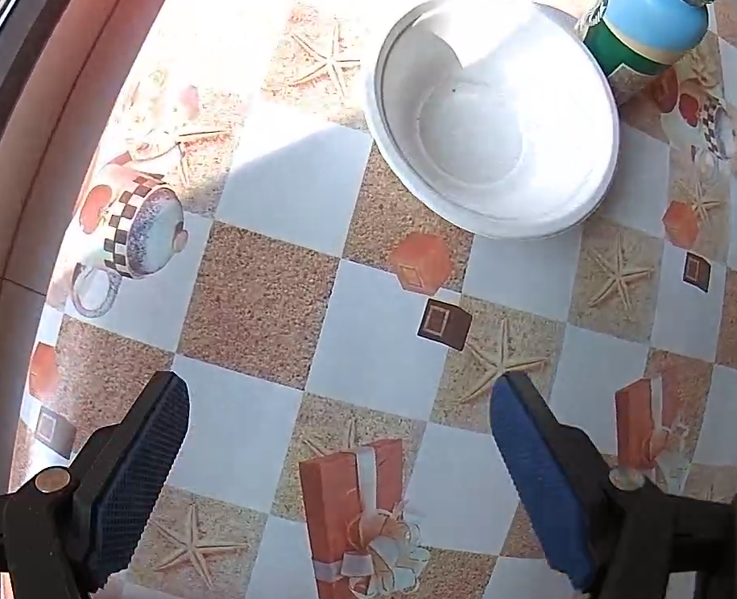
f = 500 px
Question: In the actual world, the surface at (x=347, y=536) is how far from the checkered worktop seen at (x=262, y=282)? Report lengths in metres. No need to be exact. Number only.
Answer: 0.14

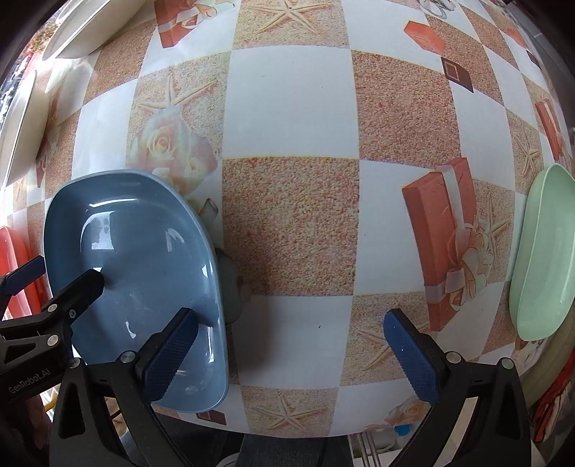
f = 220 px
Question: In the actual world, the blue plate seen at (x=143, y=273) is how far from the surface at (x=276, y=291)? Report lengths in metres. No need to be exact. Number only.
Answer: 0.09

